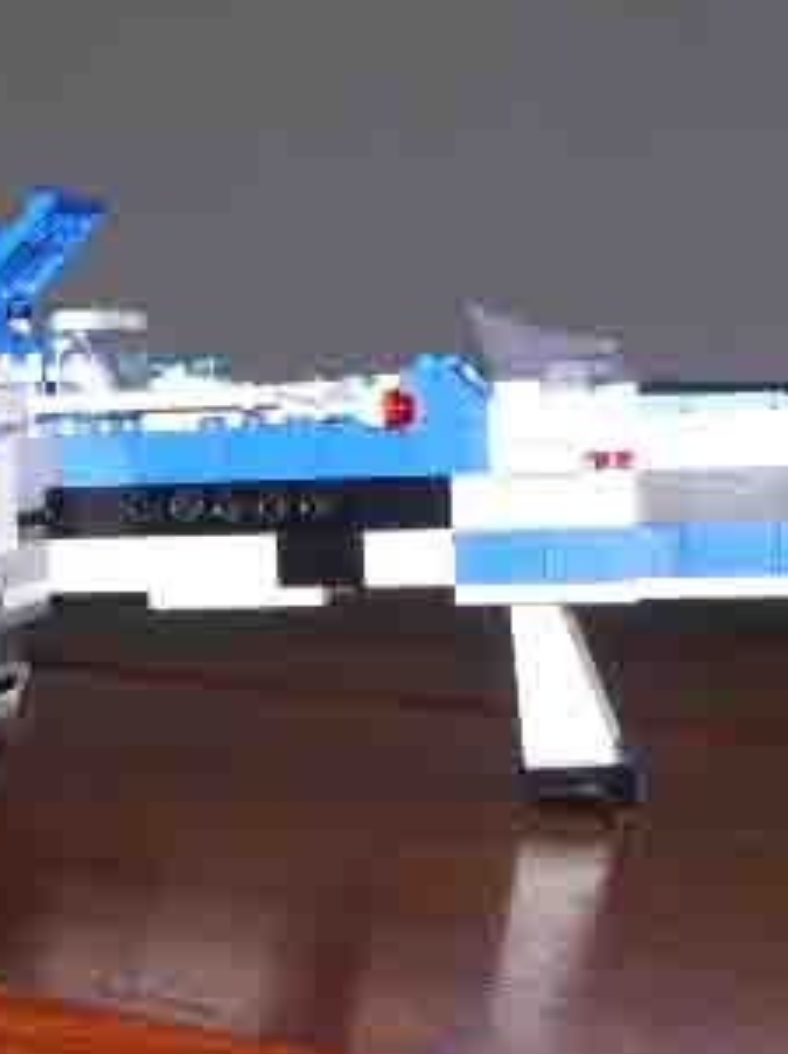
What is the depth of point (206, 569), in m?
0.404
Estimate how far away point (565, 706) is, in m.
0.382
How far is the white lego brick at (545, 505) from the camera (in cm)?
38.8
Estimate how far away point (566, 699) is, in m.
0.402
